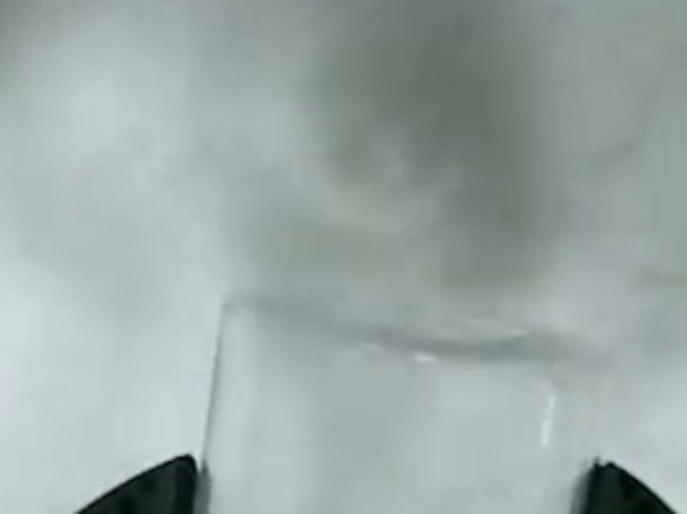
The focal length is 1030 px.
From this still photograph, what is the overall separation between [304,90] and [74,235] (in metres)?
0.039

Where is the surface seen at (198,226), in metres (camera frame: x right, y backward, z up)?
(-0.020, -0.142, 0.004)

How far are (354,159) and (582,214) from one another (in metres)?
0.033

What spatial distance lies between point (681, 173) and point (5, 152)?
0.302 feet

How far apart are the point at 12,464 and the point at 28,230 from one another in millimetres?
43

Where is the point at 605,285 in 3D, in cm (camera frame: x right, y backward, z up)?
(3.8, -15.2, -0.4)

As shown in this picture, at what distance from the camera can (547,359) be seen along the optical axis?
0.154 m

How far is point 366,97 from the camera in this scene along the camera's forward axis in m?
0.135

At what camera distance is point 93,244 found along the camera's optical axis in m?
0.145

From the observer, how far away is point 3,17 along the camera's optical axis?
0.438 ft

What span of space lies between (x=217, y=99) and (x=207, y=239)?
0.066ft

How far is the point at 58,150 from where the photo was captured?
0.458 ft

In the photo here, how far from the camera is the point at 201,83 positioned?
0.438ft

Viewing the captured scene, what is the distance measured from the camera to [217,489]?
0.473 feet

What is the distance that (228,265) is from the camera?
14.5 centimetres

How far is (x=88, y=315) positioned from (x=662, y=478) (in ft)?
0.311

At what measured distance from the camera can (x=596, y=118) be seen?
0.460 feet

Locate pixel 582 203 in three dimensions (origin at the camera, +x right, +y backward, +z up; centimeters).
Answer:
(3.3, -14.6, 0.7)
